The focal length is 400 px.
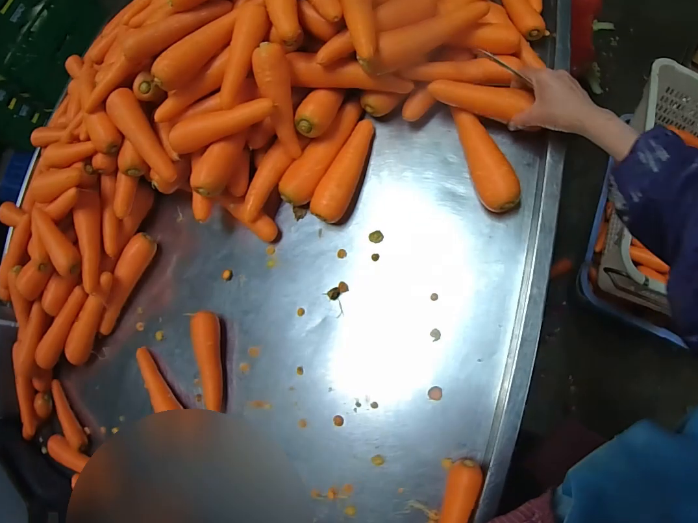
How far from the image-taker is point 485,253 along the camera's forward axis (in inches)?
17.98

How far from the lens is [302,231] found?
526 millimetres

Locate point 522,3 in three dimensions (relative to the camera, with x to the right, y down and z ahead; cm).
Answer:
(24.3, -40.2, 47.8)

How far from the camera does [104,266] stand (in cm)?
53.0

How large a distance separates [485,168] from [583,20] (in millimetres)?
667

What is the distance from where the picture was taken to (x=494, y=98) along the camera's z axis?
1.408 ft

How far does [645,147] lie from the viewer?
0.258 m

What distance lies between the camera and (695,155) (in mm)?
217

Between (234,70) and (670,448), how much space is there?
0.526 metres

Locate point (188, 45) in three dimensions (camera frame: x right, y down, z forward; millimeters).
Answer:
(-204, -256, 407)

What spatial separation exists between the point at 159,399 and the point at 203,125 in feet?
1.196

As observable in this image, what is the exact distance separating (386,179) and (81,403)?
64.3cm

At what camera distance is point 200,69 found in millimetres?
440

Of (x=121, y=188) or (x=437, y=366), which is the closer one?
(x=437, y=366)

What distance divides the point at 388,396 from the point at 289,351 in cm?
13.5

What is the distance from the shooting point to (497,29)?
1.411 feet

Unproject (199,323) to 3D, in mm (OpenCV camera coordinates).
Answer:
(-197, 78, 494)

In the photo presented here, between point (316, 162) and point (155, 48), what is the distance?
0.270 metres

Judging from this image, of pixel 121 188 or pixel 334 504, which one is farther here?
pixel 121 188

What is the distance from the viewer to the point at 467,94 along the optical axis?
0.437 m
